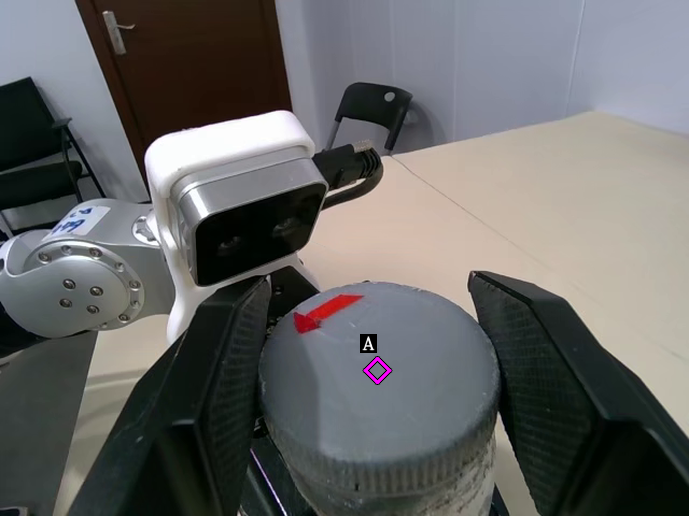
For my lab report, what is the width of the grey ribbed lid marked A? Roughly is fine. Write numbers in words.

Forty-three millimetres.

